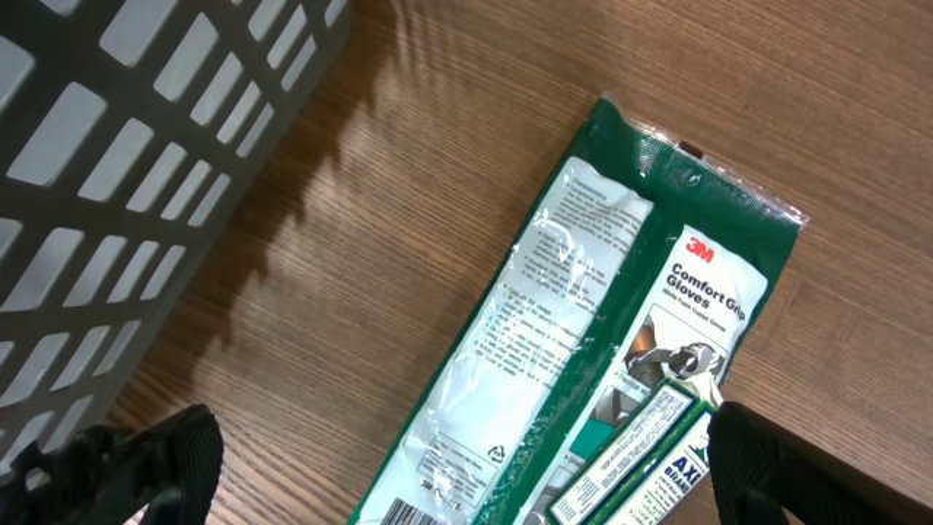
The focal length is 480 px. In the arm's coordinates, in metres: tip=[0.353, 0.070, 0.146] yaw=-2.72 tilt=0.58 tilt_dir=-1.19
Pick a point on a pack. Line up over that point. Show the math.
Pack: pixel (583, 336)
Going straight down, the gripper lands at: (456, 366)
Offset right in the picture ~ 0.063 m
Offset up in the picture ~ 0.016 m
Picture right, in the arm's axes = (cos(yaw), sin(yaw)) = (cos(-2.72), sin(-2.72)) = (-0.912, -0.409)
Picture up, in the arm's axes = (-sin(yaw), cos(yaw)) = (0.409, -0.912)
Move = offset right * picture right + offset up * picture up = 0.063 * (-0.912, -0.409) + 0.016 * (0.409, -0.912) = (-0.051, -0.040) m
Goal = tip + move = (0.353, 0.070) + (-0.051, -0.040) = (0.302, 0.030) m
Length of the move = sqrt((-0.051)**2 + (-0.040)**2) = 0.065 m
Already lined up (within 0.02 m)? 0.065 >= 0.02, so no
